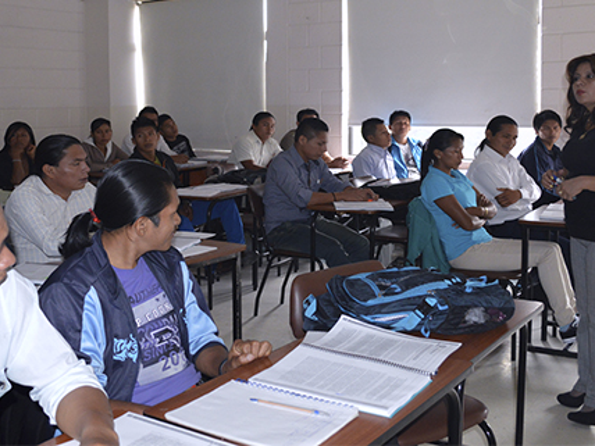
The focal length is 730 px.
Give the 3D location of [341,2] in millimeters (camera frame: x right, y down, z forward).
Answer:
(410, -2086, 6966)

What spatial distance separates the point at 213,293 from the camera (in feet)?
15.8

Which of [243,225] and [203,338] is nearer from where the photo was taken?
[203,338]

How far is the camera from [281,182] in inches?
172

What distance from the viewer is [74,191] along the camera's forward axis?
3159mm

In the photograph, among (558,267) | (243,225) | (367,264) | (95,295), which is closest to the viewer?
(95,295)

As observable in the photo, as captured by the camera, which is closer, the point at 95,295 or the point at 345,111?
the point at 95,295

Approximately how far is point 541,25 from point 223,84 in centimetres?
330

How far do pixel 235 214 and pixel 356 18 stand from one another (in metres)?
2.90

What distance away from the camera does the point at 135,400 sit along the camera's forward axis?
1.68m

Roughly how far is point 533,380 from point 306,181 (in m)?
1.86

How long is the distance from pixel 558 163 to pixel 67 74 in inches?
205

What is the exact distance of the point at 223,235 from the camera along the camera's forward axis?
509 cm

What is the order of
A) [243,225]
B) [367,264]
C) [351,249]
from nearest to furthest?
[367,264] < [351,249] < [243,225]

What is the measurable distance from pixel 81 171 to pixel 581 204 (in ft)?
6.47

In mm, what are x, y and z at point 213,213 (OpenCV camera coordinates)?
(-582, -67, 5047)

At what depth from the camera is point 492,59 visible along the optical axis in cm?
636

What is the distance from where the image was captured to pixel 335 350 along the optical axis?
164 cm

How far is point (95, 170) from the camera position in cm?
631

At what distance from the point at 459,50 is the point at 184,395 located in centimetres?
568

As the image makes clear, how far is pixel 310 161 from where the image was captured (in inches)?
187

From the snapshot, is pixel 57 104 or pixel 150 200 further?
pixel 57 104

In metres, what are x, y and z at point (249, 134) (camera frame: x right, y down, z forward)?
(-0.46, -0.86, 7.05)
